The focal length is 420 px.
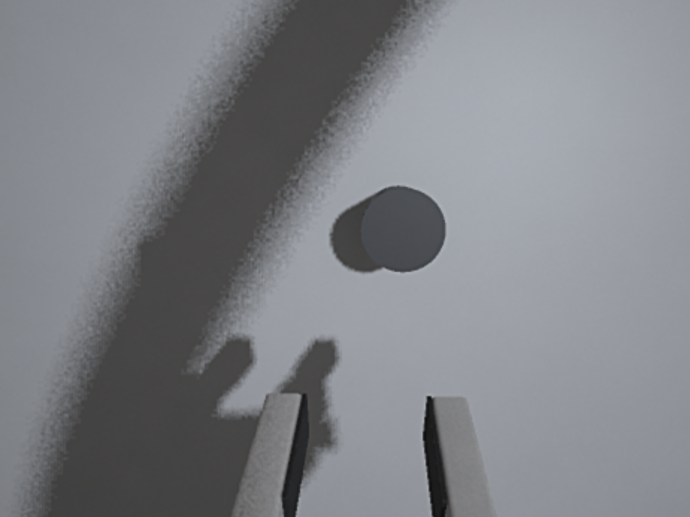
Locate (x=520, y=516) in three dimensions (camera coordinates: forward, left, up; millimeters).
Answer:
(251, -105, -153)

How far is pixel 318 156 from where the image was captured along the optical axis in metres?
0.22

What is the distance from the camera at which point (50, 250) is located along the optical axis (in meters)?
0.24

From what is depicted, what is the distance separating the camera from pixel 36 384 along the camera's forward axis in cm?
25.4

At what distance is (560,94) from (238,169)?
16.8 cm

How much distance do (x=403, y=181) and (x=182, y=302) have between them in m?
0.14

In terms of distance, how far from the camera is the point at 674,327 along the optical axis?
0.731 ft

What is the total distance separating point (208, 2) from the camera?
208mm

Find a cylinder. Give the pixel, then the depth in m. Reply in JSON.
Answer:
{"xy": [402, 229], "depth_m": 0.179}

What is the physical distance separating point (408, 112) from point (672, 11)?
13.7 cm

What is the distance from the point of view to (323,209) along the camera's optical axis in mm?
224

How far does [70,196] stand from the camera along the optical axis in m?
0.23

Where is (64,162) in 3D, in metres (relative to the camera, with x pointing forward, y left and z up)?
(0.228, 0.144, 0.050)

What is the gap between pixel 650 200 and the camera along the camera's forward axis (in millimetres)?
211
